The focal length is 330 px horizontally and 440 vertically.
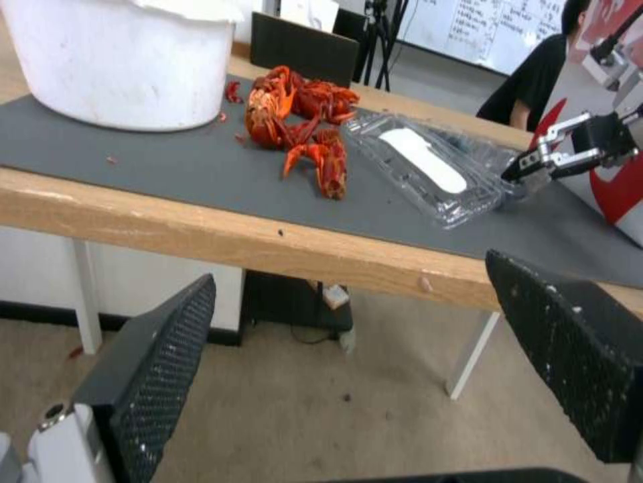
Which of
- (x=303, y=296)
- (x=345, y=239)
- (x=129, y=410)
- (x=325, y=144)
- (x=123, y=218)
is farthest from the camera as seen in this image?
(x=303, y=296)

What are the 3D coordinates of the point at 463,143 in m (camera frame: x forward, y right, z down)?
(0.483, 0.212, -0.112)

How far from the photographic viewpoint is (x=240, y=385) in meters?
1.083

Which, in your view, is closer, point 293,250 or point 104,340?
point 293,250

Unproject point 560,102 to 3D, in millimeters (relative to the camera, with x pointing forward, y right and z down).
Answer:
(573, 425, -189)

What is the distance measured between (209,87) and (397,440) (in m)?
1.009

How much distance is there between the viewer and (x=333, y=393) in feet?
3.726

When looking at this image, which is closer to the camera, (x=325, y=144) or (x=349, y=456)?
(x=325, y=144)

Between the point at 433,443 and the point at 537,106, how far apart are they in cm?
149.2

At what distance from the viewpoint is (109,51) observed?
0.890 feet

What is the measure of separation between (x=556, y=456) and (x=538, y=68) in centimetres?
145.3

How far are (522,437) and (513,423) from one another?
4.4cm

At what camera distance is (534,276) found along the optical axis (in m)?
0.092

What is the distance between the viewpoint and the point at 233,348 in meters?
1.188

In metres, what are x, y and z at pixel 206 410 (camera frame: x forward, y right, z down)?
(0.995, -0.351, 0.384)

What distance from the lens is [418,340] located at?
142.8cm

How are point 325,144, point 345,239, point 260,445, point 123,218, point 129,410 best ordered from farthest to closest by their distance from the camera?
1. point 260,445
2. point 325,144
3. point 345,239
4. point 123,218
5. point 129,410

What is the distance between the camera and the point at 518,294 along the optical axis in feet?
0.323

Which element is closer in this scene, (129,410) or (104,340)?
(129,410)

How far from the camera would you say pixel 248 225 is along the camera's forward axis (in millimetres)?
247

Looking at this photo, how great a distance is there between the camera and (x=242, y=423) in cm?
98.9

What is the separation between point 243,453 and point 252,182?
2.676ft
